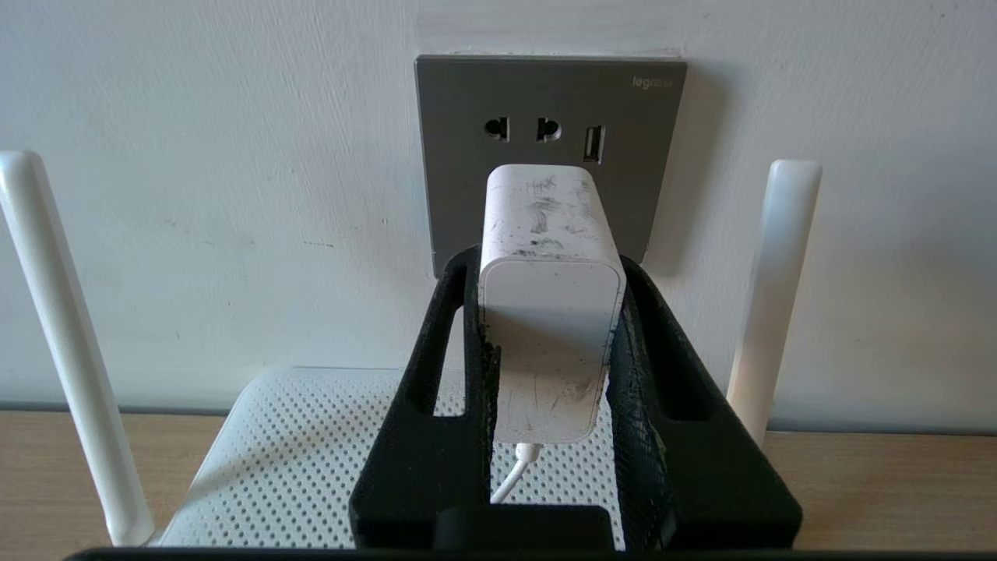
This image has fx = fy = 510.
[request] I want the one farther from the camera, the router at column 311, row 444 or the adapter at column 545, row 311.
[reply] the router
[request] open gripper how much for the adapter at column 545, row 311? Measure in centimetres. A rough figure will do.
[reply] 3 cm
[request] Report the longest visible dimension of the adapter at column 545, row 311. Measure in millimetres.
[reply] 70 mm
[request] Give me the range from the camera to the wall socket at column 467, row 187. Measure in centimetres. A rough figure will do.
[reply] 20 cm
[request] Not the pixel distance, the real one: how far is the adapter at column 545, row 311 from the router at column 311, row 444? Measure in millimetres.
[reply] 183 mm
